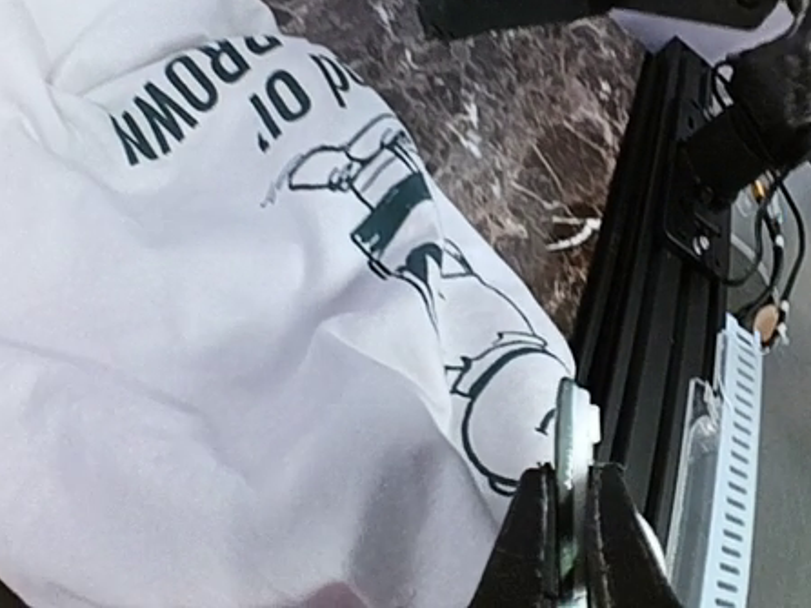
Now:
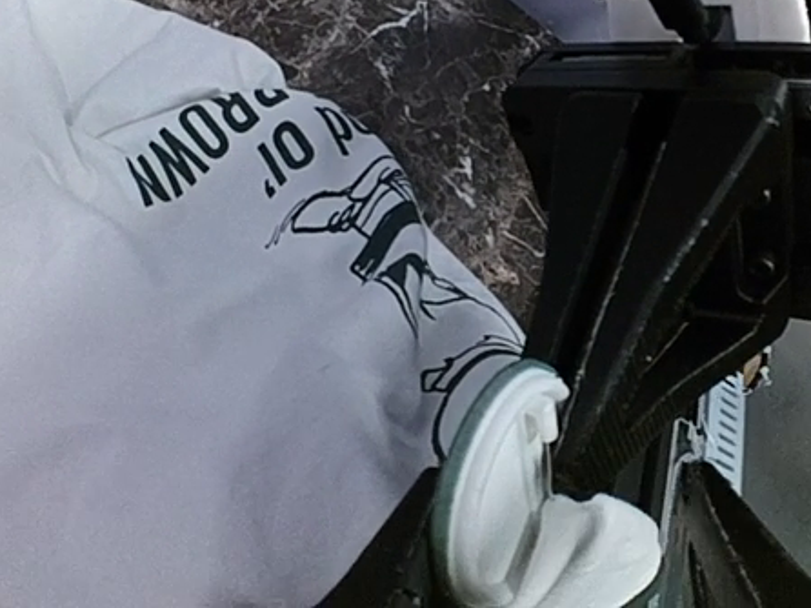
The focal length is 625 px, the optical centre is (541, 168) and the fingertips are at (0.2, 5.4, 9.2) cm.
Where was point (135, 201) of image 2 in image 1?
[120, 161]
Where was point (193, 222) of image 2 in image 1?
[183, 181]
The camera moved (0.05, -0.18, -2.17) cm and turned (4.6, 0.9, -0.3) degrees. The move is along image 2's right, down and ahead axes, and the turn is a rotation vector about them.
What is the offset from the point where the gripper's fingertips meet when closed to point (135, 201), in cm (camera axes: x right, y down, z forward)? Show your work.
In image 1: (120, 161)
Lens distortion: too large to triangulate
Depth: about 23.5 cm
Right of the camera: about -17.9 cm
Down from the camera: about 1.4 cm
From the fingertips = (right, down, depth) - fingertips = (-17.9, 1.4, 23.5) - (0.2, 5.4, 9.2) = (-18.1, -4.0, 14.3) cm
Between the fingers? no
